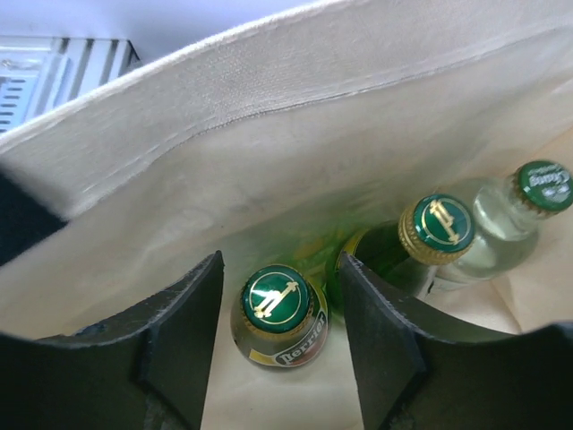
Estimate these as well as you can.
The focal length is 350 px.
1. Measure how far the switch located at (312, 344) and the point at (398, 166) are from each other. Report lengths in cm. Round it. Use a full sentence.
I can't answer that: there isn't a switch in the photo.
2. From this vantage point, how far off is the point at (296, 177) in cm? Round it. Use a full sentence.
The z-distance from the camera to the point at (296, 177) is 14 cm.
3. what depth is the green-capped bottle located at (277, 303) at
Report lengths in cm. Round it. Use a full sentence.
From the look of it, the green-capped bottle located at (277, 303) is 13 cm from the camera.
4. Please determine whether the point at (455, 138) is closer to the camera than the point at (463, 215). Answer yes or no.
no
